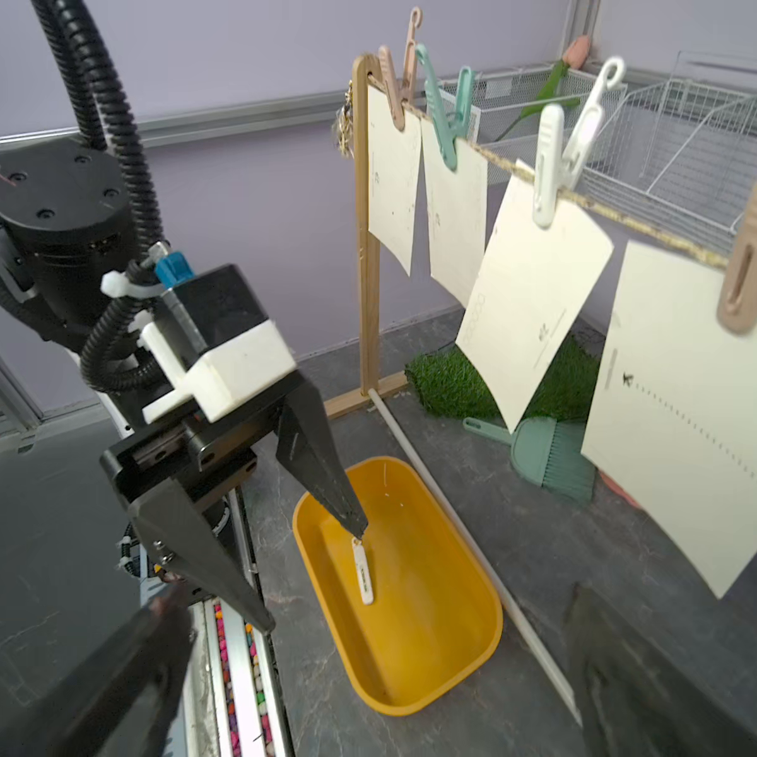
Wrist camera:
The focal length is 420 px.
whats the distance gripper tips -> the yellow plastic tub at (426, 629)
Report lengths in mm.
approximately 437 millimetres
